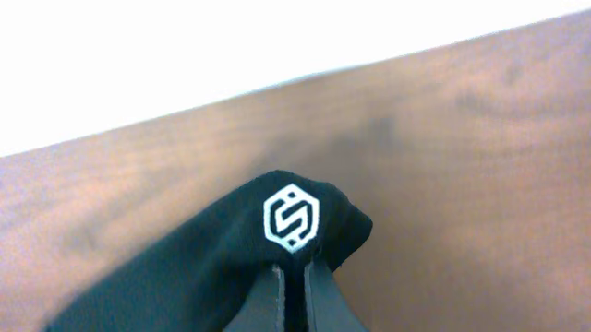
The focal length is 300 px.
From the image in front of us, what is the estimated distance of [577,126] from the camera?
0.674 feet

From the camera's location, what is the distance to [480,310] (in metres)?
0.162

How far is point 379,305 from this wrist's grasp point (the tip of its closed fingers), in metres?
0.100

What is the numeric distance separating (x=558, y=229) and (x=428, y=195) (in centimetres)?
7.4

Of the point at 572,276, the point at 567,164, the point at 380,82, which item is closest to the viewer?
the point at 572,276

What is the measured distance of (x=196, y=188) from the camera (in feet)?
0.721

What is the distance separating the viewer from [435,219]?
188 millimetres

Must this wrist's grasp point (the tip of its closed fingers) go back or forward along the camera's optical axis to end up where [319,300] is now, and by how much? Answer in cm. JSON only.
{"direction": "back", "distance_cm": 2.9}

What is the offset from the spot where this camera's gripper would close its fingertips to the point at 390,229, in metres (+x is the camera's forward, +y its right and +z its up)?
(0.093, 0.061, -0.006)

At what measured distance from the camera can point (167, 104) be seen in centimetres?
26.1

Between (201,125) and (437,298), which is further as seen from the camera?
(201,125)

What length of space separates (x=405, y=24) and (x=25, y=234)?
1.095 feet

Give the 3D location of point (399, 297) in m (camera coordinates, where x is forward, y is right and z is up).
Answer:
(0.170, 0.061, -0.076)

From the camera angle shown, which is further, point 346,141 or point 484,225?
point 346,141

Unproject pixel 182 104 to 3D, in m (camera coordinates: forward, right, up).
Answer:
(0.262, -0.097, 0.053)

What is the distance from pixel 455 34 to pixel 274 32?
161 millimetres

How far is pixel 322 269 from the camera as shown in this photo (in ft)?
0.267

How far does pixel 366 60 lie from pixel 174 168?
0.183 metres

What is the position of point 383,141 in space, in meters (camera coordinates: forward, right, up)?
(0.219, 0.066, 0.017)

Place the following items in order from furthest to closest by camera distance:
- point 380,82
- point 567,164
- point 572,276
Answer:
1. point 380,82
2. point 567,164
3. point 572,276

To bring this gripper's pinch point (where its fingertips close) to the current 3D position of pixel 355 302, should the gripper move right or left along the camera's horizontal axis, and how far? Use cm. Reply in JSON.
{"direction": "right", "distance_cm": 3.6}

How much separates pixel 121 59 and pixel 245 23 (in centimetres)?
9.4

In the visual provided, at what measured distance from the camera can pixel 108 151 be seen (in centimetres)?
24.7

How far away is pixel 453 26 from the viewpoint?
0.828 feet

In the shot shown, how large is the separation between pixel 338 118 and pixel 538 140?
13.8 centimetres

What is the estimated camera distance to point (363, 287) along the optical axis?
0.174 metres

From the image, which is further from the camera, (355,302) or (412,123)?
(412,123)
